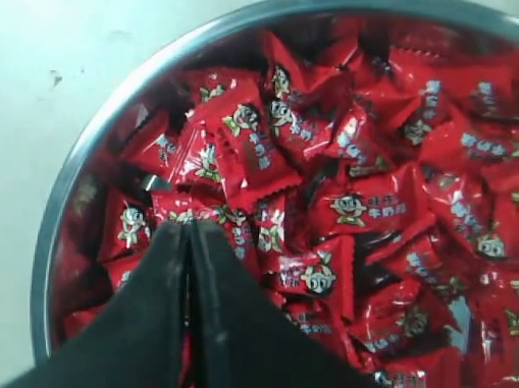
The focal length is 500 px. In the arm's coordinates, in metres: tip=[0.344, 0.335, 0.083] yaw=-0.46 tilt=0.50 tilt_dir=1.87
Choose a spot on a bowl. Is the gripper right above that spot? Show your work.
Bowl: pixel (427, 21)
Where the gripper would land: (256, 207)
Error right in the image ~ 0.057 m
Error up in the image ~ 0.066 m
Image right, in the arm's axes = (cos(yaw), sin(yaw)) = (cos(-0.46), sin(-0.46)) = (0.896, -0.444)
Image up, in the arm's axes = (-sin(yaw), cos(yaw)) = (0.444, 0.896)
Move = error right * image right + error up * image up = 0.057 * (0.896, -0.444) + 0.066 * (0.444, 0.896) = (0.080, 0.034) m
Goal = tip + move = (0.344, 0.335) + (0.080, 0.034) = (0.424, 0.369) m
Distance to move = sqrt(0.080**2 + 0.034**2) = 0.087 m
Lined up (within 0.02 m)? 0.087 >= 0.02, so no
